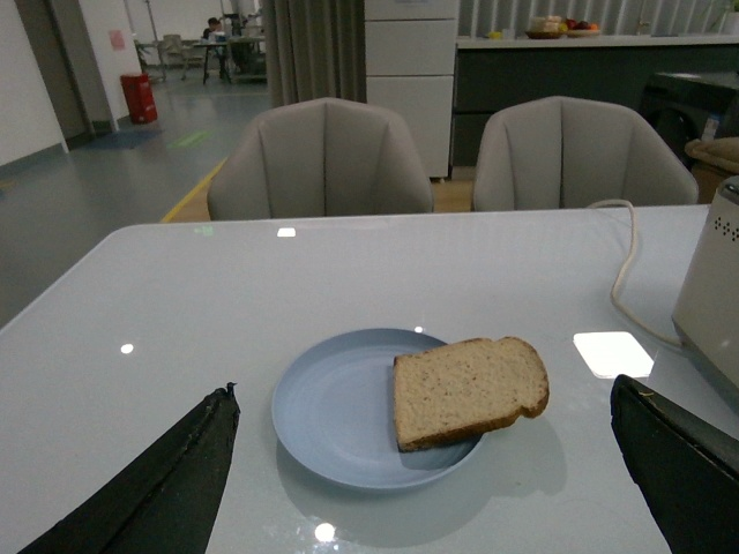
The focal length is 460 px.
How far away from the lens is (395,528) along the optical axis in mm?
336

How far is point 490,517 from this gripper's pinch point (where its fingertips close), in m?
0.297

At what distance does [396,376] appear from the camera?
44.2 cm

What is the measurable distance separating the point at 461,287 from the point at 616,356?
210mm

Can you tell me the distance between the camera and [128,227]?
843 mm

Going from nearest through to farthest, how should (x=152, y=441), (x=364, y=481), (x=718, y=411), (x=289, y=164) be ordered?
1. (x=152, y=441)
2. (x=364, y=481)
3. (x=718, y=411)
4. (x=289, y=164)

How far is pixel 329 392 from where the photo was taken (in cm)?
45.3

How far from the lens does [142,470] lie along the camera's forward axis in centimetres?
7.0

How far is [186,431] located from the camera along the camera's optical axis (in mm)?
80

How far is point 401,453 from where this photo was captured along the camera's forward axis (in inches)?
15.39

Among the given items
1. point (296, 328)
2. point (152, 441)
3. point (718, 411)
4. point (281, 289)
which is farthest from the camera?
point (281, 289)

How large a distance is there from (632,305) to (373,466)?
410 mm

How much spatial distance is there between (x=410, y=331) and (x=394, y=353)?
0.031 m

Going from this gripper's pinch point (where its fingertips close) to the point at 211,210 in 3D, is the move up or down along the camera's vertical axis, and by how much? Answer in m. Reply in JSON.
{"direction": "up", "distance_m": 0.172}

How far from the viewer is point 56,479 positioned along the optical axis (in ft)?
1.252

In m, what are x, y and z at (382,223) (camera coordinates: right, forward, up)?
(0.025, 0.846, 0.110)

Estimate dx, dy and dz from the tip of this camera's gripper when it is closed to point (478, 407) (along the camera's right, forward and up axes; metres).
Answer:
(0.082, 0.283, -0.083)

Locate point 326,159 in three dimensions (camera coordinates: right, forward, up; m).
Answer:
(-0.094, 1.010, 0.270)

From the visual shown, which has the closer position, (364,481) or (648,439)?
(648,439)

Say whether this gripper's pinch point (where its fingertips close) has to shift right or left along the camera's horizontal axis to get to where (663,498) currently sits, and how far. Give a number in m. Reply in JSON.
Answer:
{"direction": "right", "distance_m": 0.045}

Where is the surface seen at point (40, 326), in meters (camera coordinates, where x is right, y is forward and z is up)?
(-0.415, 0.577, -0.054)

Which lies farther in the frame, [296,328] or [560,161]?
[560,161]

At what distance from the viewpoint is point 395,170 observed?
958 millimetres

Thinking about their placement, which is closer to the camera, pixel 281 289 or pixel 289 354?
pixel 289 354

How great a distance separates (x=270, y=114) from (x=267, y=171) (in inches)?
4.91

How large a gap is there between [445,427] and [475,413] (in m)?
0.028

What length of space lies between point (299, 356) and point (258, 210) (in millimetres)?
595
